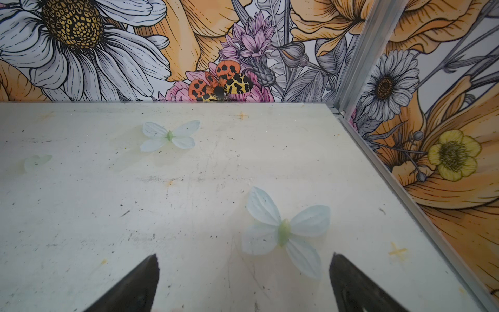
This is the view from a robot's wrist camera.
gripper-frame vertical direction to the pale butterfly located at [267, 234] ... down
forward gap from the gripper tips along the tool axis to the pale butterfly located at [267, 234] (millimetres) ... 81
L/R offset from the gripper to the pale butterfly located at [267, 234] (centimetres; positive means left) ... -3
